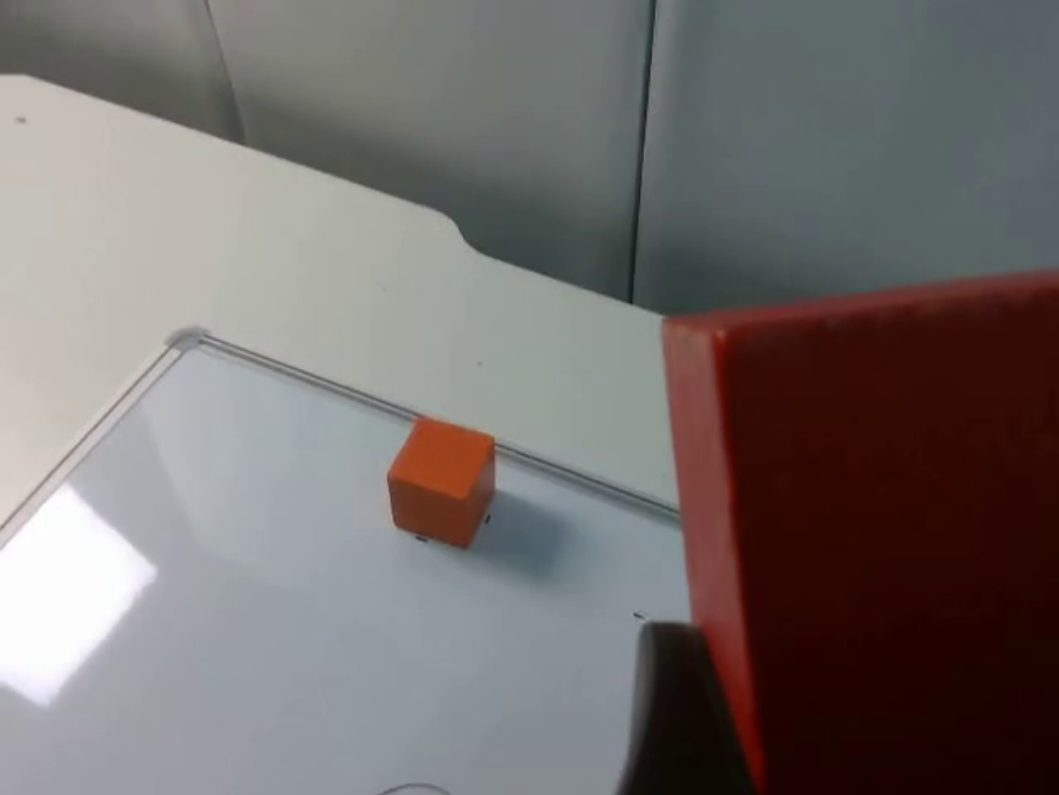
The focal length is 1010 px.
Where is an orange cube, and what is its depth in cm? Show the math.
Pixel: (442, 472)
Opposite edges: (424, 536), (458, 427)
Apparent size = √((458 - 424)² + (536 - 427)²) = 114 px
Actual size ≈ 6.9 cm
Depth = focal length · actual size / apparent size = 1010 · 6.9 / 114 = 61.1 cm
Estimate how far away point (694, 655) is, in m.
0.107
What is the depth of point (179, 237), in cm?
79.6
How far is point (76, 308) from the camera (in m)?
0.746
